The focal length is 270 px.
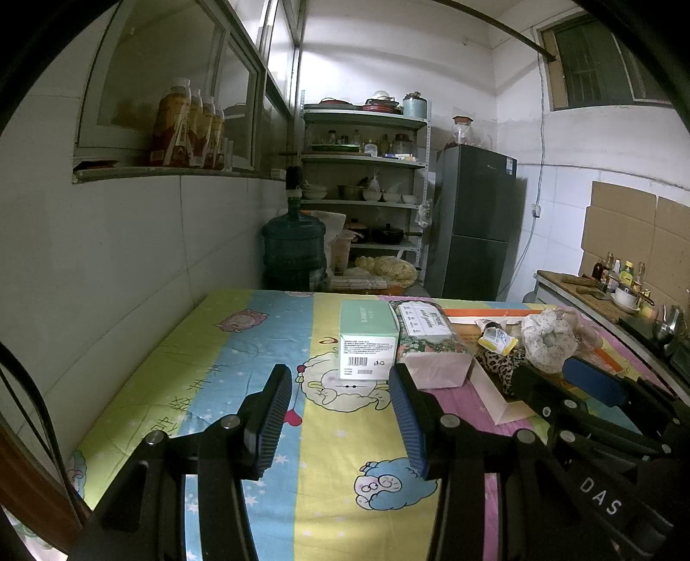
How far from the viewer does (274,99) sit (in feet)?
4.276

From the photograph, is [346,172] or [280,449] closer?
[280,449]

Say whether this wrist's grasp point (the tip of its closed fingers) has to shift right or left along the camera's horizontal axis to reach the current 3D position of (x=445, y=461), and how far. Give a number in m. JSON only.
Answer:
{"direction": "right", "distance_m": 0.030}

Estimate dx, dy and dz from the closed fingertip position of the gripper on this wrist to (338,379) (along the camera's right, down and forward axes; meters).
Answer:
(-0.005, 0.059, 0.173)

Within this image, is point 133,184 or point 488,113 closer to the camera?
point 133,184

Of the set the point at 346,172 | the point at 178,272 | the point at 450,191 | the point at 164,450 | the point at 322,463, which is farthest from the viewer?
the point at 346,172

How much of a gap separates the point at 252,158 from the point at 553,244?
2.066 metres

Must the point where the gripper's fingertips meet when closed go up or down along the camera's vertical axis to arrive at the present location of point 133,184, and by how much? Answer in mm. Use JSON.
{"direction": "up", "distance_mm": 198}

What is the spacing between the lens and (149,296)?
0.333 m

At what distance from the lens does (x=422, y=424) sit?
78 mm

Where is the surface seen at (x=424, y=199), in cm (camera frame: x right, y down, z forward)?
(62.7, -77.7, 186.3)

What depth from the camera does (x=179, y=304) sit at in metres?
0.426

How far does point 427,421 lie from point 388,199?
2.042 m

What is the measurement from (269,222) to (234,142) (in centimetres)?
37.3

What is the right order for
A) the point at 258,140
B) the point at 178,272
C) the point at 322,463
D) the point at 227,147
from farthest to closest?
the point at 258,140 > the point at 227,147 > the point at 178,272 > the point at 322,463

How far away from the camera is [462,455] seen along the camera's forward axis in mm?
60

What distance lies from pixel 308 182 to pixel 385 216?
2.374 feet

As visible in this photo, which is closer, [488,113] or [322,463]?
[322,463]

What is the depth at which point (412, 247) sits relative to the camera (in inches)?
81.75

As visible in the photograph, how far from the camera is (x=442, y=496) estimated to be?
50mm

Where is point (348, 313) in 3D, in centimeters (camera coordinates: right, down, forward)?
(0.7, 1.5, 32.1)

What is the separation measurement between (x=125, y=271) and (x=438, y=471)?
0.397 meters

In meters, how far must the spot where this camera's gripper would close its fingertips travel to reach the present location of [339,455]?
0.130

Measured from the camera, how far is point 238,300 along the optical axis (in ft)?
1.632

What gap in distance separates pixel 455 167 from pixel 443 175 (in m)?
0.214

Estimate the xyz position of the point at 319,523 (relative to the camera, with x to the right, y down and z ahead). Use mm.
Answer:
(-17, 165, 144)

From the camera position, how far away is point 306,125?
1.895m
